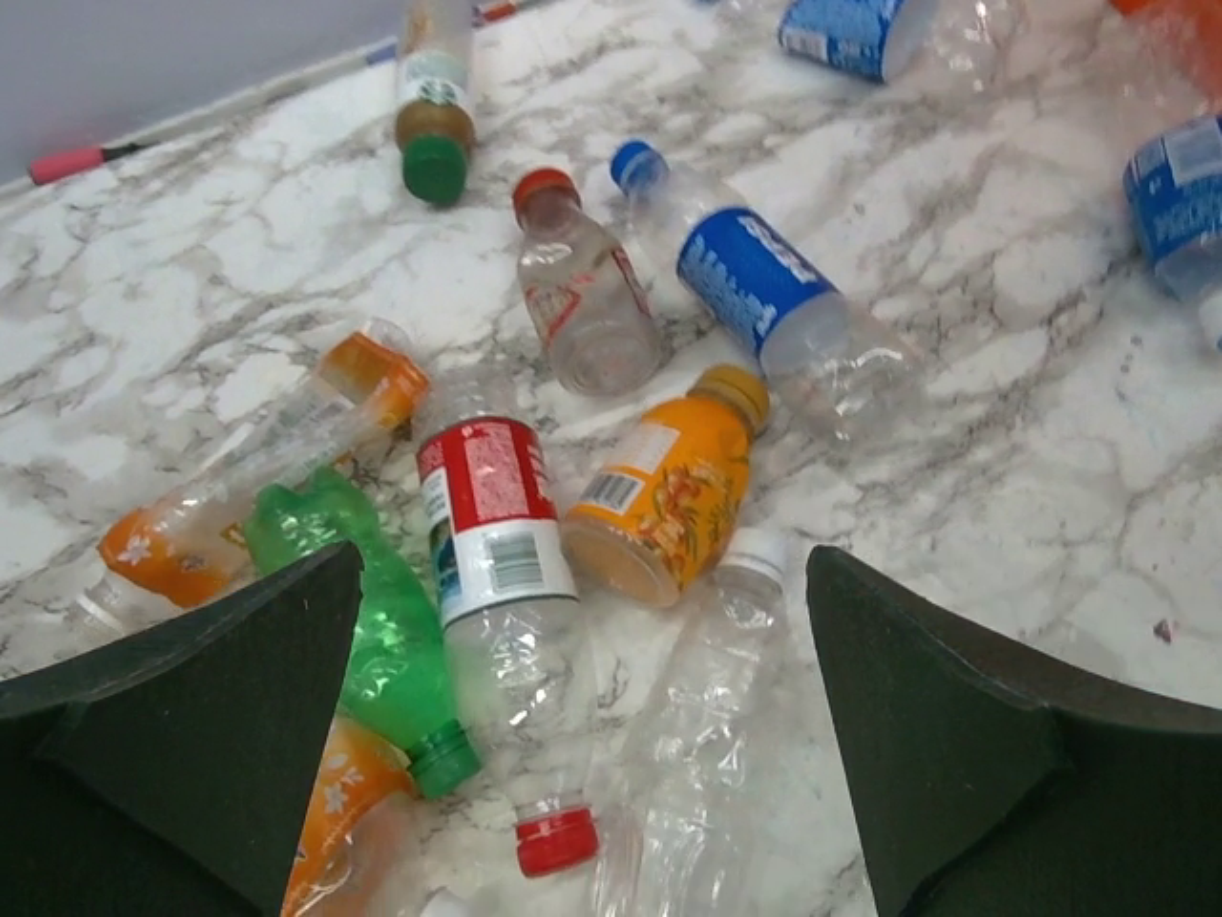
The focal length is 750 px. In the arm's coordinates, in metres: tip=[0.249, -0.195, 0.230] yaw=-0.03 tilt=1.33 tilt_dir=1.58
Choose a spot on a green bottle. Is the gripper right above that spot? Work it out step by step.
Green bottle: at (396, 692)
Where the gripper would land: (661, 716)
Error right in the image ≈ -0.109 m
Error up in the image ≈ 0.005 m
Image right, in the arm's axes = (cos(yaw), sin(yaw)) = (cos(-0.03), sin(-0.03)) = (1.000, -0.030)
Image up, in the arm's axes = (-sin(yaw), cos(yaw)) = (0.030, 1.000)
Move = error right · image right + error up · image up = -0.109 · (1.000, -0.030) + 0.005 · (0.030, 1.000) = (-0.109, 0.008) m
New position = tip + move = (0.249, -0.195) + (-0.109, 0.008) = (0.140, -0.187) m
Distance to move = √((-0.109)² + 0.008²) = 0.109 m
Lined up (within 0.02 m)? 0.109 ≥ 0.02, so no
